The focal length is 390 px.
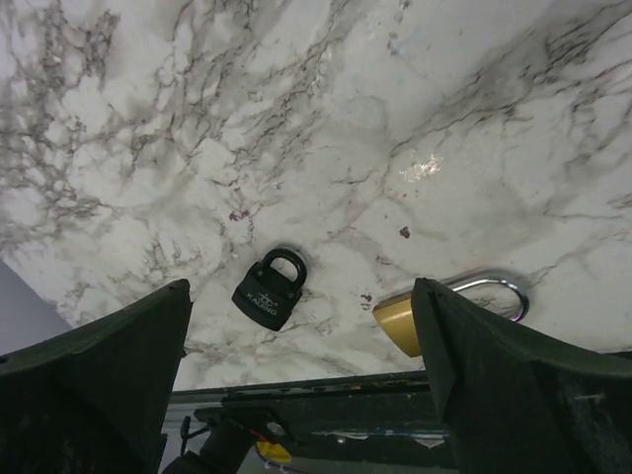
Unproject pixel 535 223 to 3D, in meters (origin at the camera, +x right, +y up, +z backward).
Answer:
(0.133, 0.010, -0.236)

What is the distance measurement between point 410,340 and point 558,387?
0.261 m

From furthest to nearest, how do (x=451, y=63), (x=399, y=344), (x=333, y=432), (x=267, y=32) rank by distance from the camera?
(x=333, y=432) > (x=399, y=344) > (x=267, y=32) > (x=451, y=63)

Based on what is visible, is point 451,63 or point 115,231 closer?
point 451,63

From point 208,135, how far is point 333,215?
11.5 cm

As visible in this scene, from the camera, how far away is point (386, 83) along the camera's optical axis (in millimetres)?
225

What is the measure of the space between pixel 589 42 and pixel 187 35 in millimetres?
234

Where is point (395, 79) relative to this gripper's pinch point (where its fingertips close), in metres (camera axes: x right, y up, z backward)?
(0.050, 0.112, -0.073)

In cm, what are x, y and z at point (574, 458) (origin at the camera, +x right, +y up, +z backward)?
(4.2, -3.6, -6.3)

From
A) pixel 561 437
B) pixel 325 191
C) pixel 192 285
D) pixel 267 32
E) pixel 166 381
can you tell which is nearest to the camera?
pixel 561 437

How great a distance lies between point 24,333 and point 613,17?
0.847 metres

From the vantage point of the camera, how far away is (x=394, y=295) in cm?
31.8

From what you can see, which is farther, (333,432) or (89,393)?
(333,432)

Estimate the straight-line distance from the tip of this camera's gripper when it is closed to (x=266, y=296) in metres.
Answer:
0.203

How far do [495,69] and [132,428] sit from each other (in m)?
0.221

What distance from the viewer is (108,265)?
19.21 inches

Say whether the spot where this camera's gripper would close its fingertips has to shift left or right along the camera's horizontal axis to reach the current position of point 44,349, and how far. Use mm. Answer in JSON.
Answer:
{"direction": "left", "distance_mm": 55}

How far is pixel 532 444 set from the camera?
71 millimetres

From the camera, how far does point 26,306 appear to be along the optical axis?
0.670 m

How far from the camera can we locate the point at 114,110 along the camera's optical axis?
32.7cm

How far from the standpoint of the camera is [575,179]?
0.213 metres

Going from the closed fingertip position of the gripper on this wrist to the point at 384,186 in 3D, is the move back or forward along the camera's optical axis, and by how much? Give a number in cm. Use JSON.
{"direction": "forward", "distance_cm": 11.5}

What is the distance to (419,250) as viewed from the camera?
0.283 metres

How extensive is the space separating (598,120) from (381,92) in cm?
11.4

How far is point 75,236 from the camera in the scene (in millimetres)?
481

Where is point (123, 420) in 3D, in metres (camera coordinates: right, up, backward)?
(-0.050, -0.046, -0.098)

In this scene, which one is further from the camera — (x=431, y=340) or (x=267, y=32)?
(x=267, y=32)
